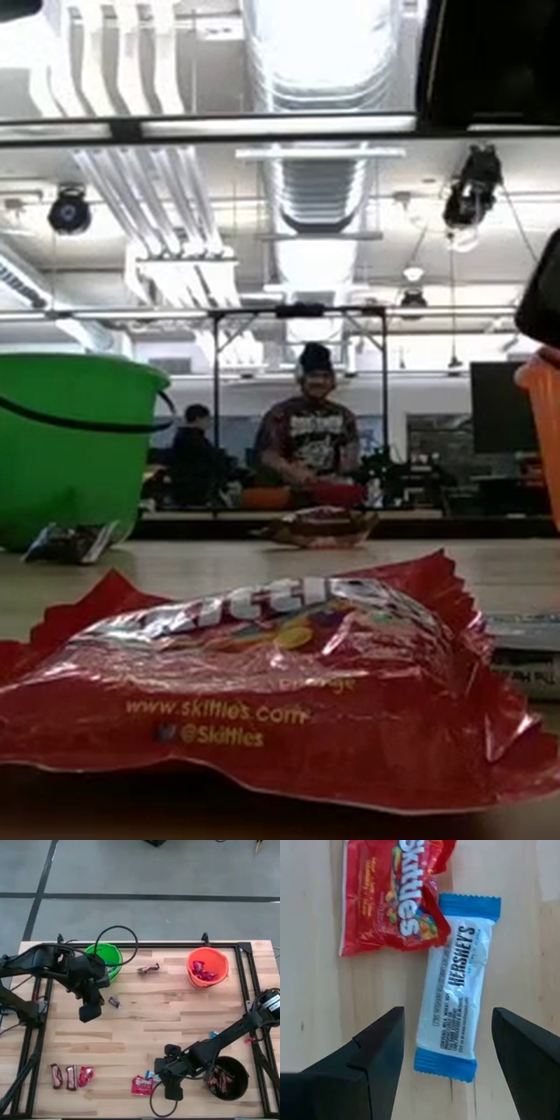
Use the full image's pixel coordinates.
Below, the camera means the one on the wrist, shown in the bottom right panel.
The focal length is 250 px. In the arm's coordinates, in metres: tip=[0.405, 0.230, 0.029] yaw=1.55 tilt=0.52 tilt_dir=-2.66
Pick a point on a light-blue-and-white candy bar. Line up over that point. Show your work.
Light-blue-and-white candy bar: at (455, 992)
Spot straight below the gripper: (462, 1019)
Gap right in the picture ≈ -0.003 m
Gap up in the picture ≈ 0.013 m
Picture right, in the arm's axes = (cos(yaw), sin(yaw)) = (cos(1.55), sin(1.55)) = (0.021, 1.000)
Picture up, in the arm's axes = (-sin(yaw), cos(yaw)) = (-1.000, 0.021)
Move = gap right · picture right + gap up · picture up = -0.003 · (0.021, 1.000) + 0.013 · (-1.000, 0.021) = (-0.013, -0.003) m
Goal = tip + move = (0.405, 0.230) + (-0.013, -0.003) = (0.392, 0.227) m
Length of the move = √((-0.013)² + (-0.003)²) = 0.013 m
Lined up already (within 0.02 m)? 0.013 < 0.02, so yes
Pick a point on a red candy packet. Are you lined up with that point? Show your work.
Red candy packet: at (391, 897)
Spot straight below the gripper: (462, 1019)
Gap right in the picture ≈ -0.036 m
Gap up in the picture ≈ 0.063 m
Picture right, in the arm's axes = (cos(yaw), sin(yaw)) = (cos(1.55), sin(1.55)) = (0.021, 1.000)
Picture up, in the arm's axes = (-sin(yaw), cos(yaw)) = (-1.000, 0.021)
Move = gap right · picture right + gap up · picture up = -0.036 · (0.021, 1.000) + 0.063 · (-1.000, 0.021) = (-0.064, -0.035) m
Goal = tip + move = (0.405, 0.230) + (-0.064, -0.035) = (0.341, 0.195) m
Length of the move = √((-0.064)² + (-0.035)²) = 0.073 m
Lined up (within 0.02 m)? 0.073 ≥ 0.02, so no
